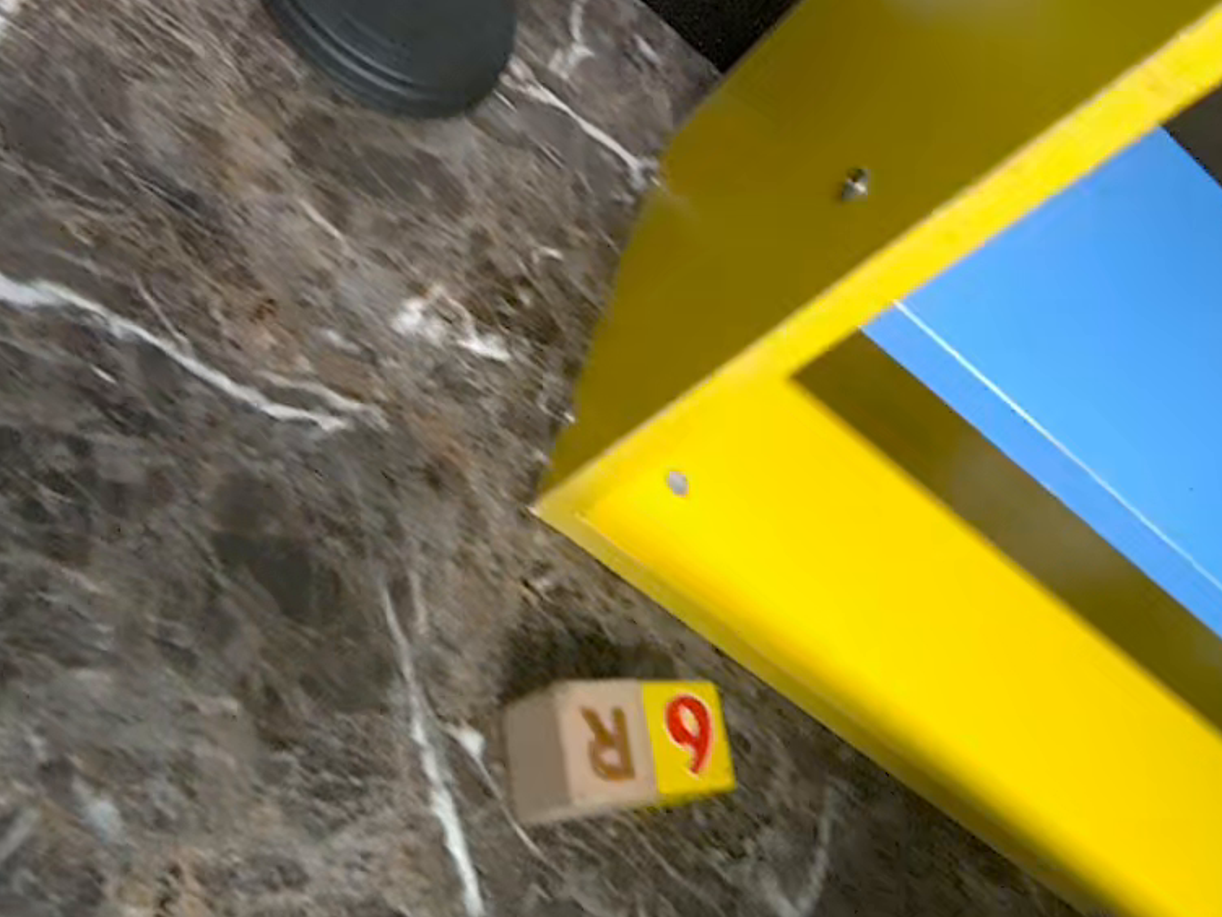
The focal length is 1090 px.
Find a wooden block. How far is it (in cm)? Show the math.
Location: (606, 745)
Edges: (506, 760), (723, 727)
Size in the image = sqrt((723 - 506)^2 + (760 - 727)^2) = 219 px
Actual size: about 6.4 cm
Depth = focal length * actual size / size in the image = 1090 * 6.4 / 219 = 31.9 cm
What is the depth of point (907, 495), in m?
0.447
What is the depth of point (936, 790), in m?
0.404
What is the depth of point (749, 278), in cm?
30.6
